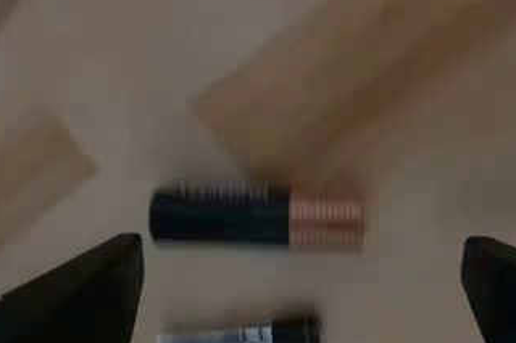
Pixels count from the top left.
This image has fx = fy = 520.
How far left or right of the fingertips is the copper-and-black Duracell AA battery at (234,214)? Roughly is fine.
14 mm left
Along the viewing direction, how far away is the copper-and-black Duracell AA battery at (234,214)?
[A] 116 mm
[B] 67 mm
[A] 116 mm
